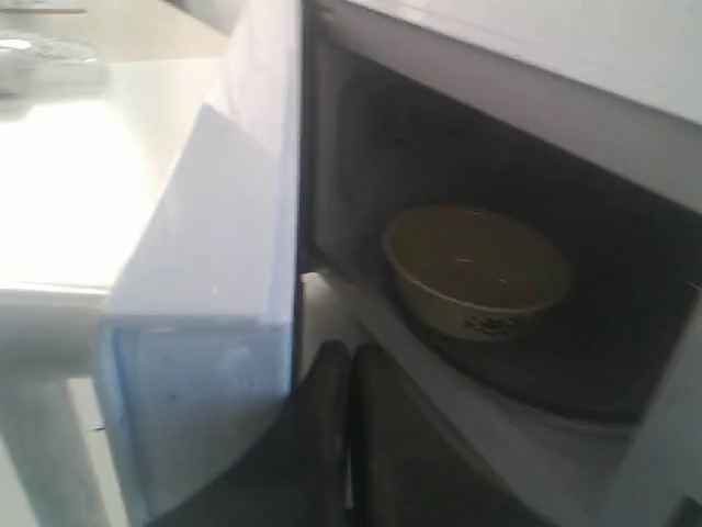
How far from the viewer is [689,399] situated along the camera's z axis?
17.2cm

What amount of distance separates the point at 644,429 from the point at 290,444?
0.16 metres

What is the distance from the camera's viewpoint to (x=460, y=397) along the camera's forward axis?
317mm

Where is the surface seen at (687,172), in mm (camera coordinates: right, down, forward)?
(103, -21, 167)

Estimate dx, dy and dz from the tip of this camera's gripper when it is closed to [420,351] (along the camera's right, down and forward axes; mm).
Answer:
(46, 39, 226)

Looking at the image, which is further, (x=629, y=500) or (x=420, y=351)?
(x=420, y=351)

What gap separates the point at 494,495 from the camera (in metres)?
0.07

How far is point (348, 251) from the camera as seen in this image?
429mm

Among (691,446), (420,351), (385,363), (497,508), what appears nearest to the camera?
(497,508)

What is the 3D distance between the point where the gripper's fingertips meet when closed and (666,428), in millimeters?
125

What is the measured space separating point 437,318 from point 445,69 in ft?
0.50

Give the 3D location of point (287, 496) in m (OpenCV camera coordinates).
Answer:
(-0.007, 0.030, 0.064)

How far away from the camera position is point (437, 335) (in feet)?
1.11

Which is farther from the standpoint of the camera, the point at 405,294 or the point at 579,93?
the point at 405,294

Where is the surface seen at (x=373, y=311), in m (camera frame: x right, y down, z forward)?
(0.017, 0.050, 0.381)

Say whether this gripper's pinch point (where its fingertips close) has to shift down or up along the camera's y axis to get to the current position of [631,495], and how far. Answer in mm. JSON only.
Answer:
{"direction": "down", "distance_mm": 62}

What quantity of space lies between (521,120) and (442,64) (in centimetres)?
5.5

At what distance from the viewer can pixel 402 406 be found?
0.09m

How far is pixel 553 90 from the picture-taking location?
0.676ft

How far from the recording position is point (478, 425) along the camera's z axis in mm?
302

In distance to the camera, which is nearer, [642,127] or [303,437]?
[303,437]

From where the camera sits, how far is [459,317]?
322 millimetres

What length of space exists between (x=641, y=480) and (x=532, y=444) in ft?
0.29

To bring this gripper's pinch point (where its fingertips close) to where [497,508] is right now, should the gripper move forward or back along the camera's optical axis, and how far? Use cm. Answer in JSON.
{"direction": "back", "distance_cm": 5.7}

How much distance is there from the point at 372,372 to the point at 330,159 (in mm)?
310

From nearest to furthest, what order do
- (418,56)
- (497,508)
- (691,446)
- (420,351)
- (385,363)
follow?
1. (497,508)
2. (385,363)
3. (691,446)
4. (418,56)
5. (420,351)

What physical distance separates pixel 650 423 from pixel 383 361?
12.7 cm
